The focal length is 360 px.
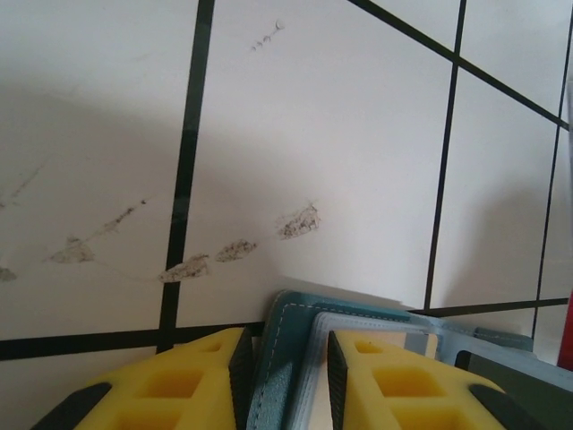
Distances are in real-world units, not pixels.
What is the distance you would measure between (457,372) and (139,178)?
7.6 centimetres

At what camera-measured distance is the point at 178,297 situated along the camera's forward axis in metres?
0.084

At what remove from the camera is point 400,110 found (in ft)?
0.399

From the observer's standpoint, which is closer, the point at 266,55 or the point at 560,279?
the point at 266,55

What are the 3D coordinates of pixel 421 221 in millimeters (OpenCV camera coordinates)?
(51, 2, 132)

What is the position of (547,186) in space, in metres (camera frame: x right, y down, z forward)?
(0.142, -0.016, 0.189)

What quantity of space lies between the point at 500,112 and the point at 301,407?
14.9 cm

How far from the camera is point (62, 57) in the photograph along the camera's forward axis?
6.8cm

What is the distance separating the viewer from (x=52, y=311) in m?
0.070

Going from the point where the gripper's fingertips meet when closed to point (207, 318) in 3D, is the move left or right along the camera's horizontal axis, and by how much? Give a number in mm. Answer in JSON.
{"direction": "left", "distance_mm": 21}

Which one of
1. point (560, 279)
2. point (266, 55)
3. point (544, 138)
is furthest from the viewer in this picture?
point (560, 279)

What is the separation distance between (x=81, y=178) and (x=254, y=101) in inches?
1.76

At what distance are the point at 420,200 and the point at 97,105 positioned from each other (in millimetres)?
108

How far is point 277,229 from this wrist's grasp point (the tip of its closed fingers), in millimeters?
31

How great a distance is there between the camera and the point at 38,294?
0.225 feet

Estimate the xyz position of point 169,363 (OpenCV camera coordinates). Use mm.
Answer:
(-23, 30, 71)

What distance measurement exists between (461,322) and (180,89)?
144 mm

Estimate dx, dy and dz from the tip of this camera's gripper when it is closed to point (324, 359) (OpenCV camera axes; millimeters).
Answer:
(10, 6, 6)

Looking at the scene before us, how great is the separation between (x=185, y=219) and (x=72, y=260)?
0.081 ft

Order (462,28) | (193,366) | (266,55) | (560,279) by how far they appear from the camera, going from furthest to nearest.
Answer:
(560,279) → (462,28) → (266,55) → (193,366)

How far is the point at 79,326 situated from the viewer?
73 millimetres

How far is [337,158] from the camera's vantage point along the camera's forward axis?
0.108 m

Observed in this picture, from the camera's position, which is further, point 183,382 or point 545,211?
point 545,211

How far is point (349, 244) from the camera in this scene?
113mm

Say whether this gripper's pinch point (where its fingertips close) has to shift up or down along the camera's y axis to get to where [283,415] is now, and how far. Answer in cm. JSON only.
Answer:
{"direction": "down", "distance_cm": 1.9}

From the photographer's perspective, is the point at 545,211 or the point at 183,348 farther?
the point at 545,211

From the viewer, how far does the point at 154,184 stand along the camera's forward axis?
79 millimetres
